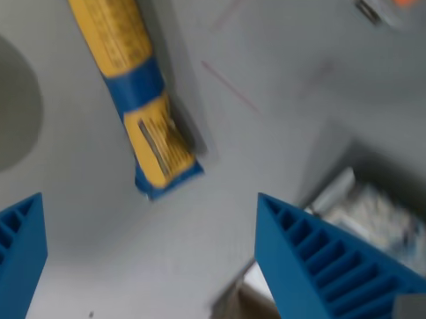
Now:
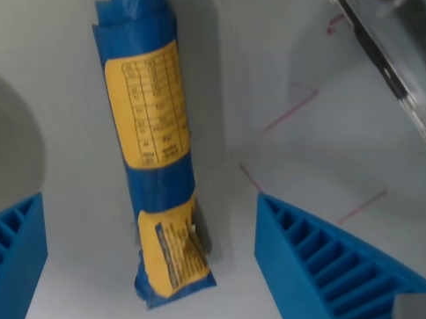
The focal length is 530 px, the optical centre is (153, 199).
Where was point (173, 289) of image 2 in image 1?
[166, 177]
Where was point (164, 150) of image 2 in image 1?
[129, 55]
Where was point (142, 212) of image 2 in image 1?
[125, 114]
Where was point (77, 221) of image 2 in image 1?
[78, 141]
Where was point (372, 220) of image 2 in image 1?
[328, 87]
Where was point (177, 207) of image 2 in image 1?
[151, 102]
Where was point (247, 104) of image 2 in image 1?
[196, 6]
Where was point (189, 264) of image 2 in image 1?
[174, 153]
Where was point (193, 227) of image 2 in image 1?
[171, 122]
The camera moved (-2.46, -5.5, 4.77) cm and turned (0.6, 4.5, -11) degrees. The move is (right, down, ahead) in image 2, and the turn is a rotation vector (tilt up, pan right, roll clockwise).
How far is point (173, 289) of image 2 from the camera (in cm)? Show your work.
In image 1: (166, 177)
Lens distortion: small
Corrected for the turn = (166, 177) rotated by (-0.6, -4.5, 11) degrees = (128, 181)
Parallax in y = 181 - 289 = -108 px
Pixels from centre = 181 - 199 = -18 px
Depth = (focal length * move down - pixels from centre * move ahead) / parallax = (530 * (-5.5) - (-18) * 4.77) / (-108) = (-2915 - (-85.86)) / (-108) = -2829.14 / (-108) = 26.2 cm
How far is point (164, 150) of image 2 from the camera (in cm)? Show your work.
In image 1: (129, 55)
Lens distortion: small
Corrected for the turn = (129, 55) rotated by (-0.6, -4.5, 11) degrees = (115, 54)
Parallax in y = 54 - 150 = -96 px
Pixels from centre = 54 - 199 = -145 px
Depth = (focal length * move down - pixels from centre * move ahead) / parallax = (530 * (-5.5) - (-145) * 4.77) / (-96) = (-2915 - (-691.65)) / (-96) = -2223.35 / (-96) = 23.2 cm
